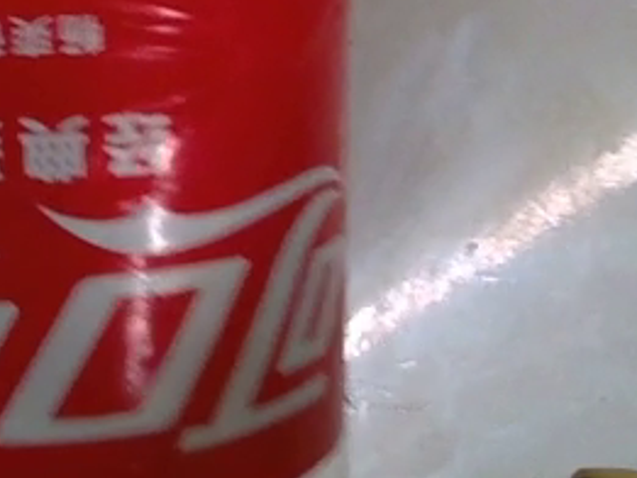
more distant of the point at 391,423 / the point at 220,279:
the point at 391,423
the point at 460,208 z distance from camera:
14.8 cm
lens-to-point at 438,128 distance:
14.4 cm
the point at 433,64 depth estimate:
14.2 cm
